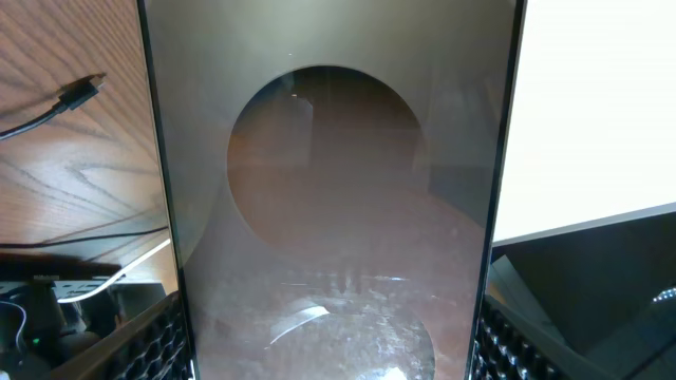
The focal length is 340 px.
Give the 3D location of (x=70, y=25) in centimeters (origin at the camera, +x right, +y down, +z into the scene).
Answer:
(-16.3, -9.9, 20.5)

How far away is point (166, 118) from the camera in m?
0.07

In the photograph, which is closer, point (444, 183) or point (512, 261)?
point (444, 183)

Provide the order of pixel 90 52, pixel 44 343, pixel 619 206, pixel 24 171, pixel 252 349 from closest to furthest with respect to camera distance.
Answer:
pixel 252 349 → pixel 90 52 → pixel 24 171 → pixel 44 343 → pixel 619 206

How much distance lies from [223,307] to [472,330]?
2.54 inches

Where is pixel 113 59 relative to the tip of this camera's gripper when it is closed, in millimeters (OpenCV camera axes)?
(-160, -126, 145)

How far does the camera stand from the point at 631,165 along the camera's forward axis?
47.5 centimetres

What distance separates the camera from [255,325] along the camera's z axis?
8.8cm

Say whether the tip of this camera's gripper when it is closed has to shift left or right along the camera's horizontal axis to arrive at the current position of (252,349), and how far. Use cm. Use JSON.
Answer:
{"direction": "left", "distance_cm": 2.2}

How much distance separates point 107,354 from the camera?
0.06 meters

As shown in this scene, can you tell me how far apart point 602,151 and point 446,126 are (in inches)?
22.21

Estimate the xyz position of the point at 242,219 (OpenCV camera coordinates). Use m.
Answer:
(-0.023, 0.007, 0.080)

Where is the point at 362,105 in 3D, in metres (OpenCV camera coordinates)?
(0.005, -0.018, 0.072)

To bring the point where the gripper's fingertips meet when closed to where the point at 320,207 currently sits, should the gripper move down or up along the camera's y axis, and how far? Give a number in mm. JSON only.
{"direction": "up", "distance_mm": 30}

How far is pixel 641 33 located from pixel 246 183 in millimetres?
500

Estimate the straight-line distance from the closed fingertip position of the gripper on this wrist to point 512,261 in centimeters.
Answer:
99.7

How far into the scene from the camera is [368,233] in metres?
0.08

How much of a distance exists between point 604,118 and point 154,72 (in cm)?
57.4

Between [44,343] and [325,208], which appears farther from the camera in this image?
[44,343]

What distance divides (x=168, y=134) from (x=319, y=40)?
3.8 centimetres

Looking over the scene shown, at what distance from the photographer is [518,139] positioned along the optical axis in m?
0.64

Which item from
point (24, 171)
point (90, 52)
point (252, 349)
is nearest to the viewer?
point (252, 349)

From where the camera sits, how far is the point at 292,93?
71 mm

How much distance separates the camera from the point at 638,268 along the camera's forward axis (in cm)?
61.5

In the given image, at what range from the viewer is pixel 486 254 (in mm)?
82

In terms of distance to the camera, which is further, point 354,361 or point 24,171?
point 24,171

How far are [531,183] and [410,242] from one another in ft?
2.29
